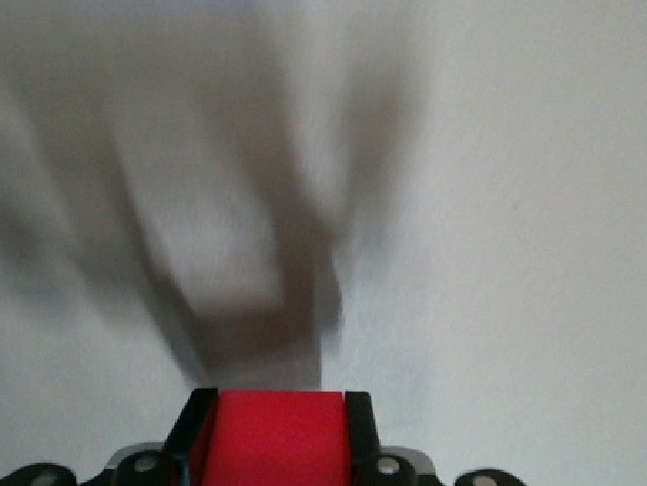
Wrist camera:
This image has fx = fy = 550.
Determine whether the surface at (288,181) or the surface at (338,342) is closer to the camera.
surface at (288,181)
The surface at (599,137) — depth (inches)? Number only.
5.7
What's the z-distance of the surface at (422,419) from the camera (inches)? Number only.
7.8
